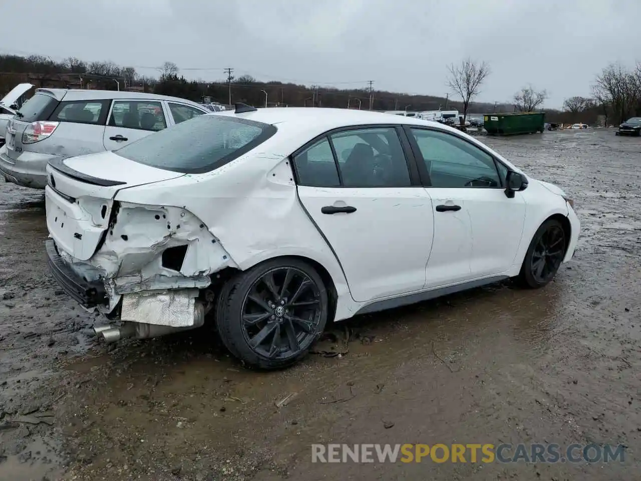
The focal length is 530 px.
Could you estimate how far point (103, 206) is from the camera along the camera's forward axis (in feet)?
9.57

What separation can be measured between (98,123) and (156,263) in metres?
5.13

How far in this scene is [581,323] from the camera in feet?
14.3

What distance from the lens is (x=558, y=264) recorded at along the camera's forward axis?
16.9 feet

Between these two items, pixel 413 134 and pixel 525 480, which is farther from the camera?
pixel 413 134

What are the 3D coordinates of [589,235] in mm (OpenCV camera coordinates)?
(3716, -73, 7262)

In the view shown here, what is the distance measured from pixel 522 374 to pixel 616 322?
1.44 meters

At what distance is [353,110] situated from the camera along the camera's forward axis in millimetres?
4254

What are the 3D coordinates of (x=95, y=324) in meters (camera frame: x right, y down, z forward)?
(-1.57, 0.59, 3.68)

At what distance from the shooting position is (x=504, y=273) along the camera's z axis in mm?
4637

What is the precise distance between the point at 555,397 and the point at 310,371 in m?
1.54

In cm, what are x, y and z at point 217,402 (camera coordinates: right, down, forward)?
(-60, 94, 305)

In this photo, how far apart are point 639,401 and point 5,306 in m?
4.59

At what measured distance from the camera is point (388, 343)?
153 inches

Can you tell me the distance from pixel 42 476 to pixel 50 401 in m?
0.64

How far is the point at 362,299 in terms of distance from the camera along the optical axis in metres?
3.70

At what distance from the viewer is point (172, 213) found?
2887 mm

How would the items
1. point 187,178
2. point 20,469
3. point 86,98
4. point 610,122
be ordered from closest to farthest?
1. point 20,469
2. point 187,178
3. point 86,98
4. point 610,122

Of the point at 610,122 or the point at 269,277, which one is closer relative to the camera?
the point at 269,277

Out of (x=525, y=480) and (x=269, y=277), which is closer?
(x=525, y=480)

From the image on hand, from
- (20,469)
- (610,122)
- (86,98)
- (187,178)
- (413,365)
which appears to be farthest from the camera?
(610,122)

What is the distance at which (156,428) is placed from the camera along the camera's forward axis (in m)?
2.80

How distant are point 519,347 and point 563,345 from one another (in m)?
0.36
